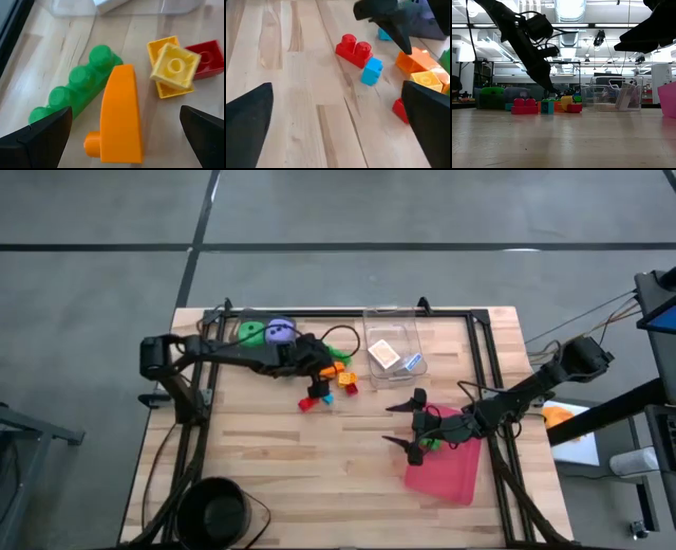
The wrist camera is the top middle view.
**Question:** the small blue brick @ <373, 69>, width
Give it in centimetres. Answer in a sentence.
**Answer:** From the image, the width of the small blue brick @ <373, 69> is estimated at 2.8 centimetres.

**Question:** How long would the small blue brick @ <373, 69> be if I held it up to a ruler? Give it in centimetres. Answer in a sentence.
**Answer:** The object referred to as the small blue brick @ <373, 69> is roughly 4.5 centimetres long.

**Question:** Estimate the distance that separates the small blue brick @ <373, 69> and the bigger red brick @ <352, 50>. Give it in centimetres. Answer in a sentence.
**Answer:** Between the small blue brick @ <373, 69> and the bigger red brick @ <352, 50>, the distance is 6.9 centimetres.

